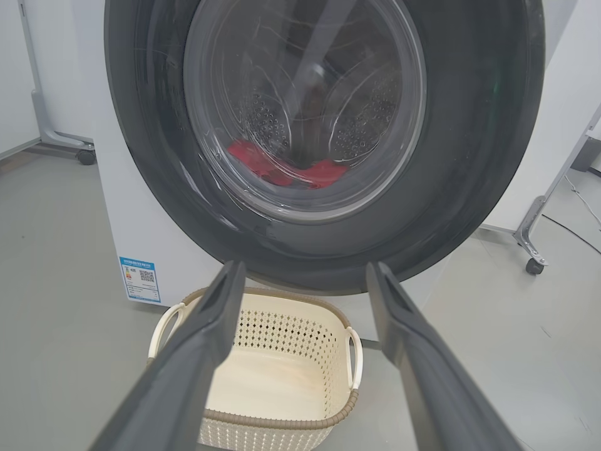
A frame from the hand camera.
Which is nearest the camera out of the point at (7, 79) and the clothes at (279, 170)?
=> Should be the clothes at (279, 170).
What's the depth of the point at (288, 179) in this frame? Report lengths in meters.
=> About 0.418 meters from the camera.
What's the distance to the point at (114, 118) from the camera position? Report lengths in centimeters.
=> Looks like 34.0 centimeters.
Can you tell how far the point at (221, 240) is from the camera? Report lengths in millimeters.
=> About 367 millimeters from the camera.
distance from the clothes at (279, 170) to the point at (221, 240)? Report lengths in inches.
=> Somewhere around 4.9 inches.
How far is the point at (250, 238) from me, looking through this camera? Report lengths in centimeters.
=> About 37.1 centimeters from the camera.
